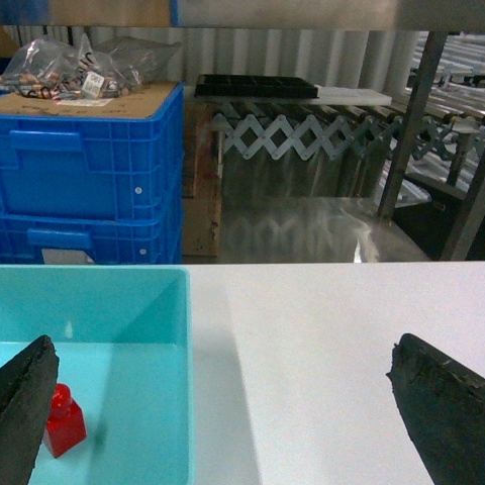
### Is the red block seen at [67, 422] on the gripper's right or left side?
Left!

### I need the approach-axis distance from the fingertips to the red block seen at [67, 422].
14.2 centimeters along the approach axis.

